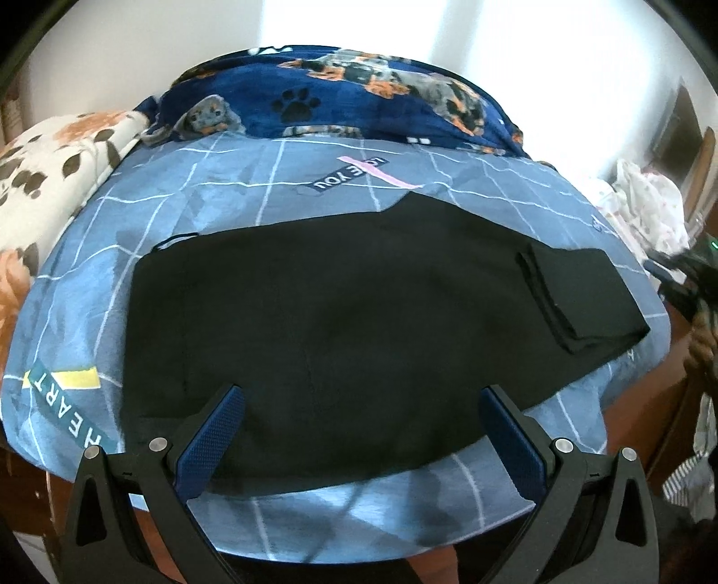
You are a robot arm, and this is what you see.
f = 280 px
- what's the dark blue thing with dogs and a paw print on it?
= a blanket
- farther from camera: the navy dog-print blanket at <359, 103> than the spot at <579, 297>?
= Yes.
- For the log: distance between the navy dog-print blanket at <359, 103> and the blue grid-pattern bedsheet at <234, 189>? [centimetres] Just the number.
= 26.6
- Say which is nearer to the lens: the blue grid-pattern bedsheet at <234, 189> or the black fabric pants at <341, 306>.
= black fabric pants
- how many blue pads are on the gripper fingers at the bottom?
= two
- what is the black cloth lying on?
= the black cloth is on a light blue sheet with white grid lines.
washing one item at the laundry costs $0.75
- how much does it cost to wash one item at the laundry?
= $0.75
